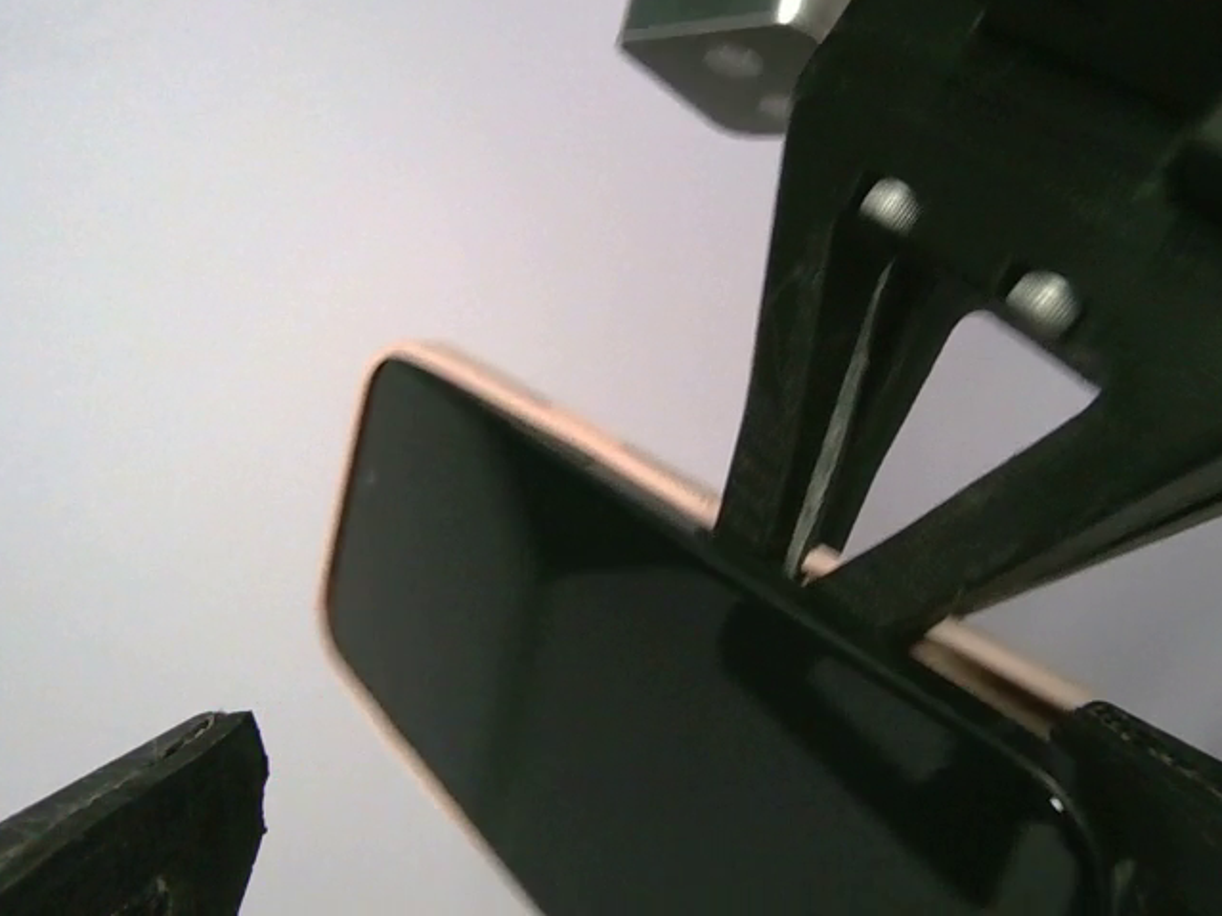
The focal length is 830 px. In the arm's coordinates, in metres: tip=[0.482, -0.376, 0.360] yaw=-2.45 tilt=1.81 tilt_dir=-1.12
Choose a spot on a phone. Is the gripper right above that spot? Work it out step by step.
Phone: pixel (685, 758)
Going straight down, the gripper lands: below the picture
Gap right in the picture ~ -0.003 m
Gap up in the picture ~ 0.018 m
Picture right, in the arm's axes = (cos(yaw), sin(yaw)) = (cos(-2.45), sin(-2.45)) = (-0.770, -0.638)
Picture up, in the arm's axes = (-sin(yaw), cos(yaw)) = (0.638, -0.770)
Move = gap right * picture right + gap up * picture up = -0.003 * (-0.770, -0.638) + 0.018 * (0.638, -0.770) = (0.014, -0.012) m
Goal = tip + move = (0.482, -0.376) + (0.014, -0.012) = (0.496, -0.388) m
Length of the move = sqrt(0.014**2 + (-0.012)**2) = 0.018 m
Lined up (within 0.02 m)? 0.018 < 0.02, so yes
